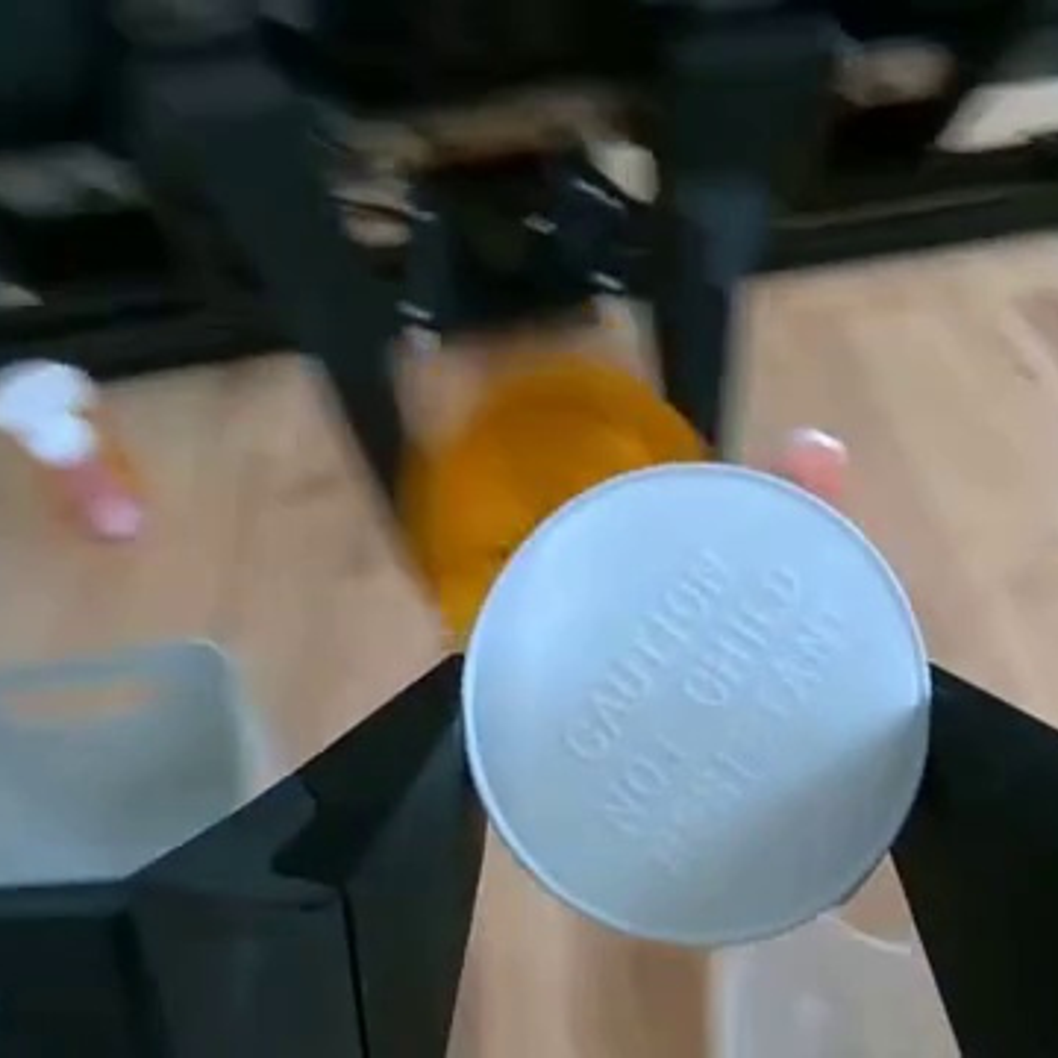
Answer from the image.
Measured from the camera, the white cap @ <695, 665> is 90mm away.
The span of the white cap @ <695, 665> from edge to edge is 43mm.
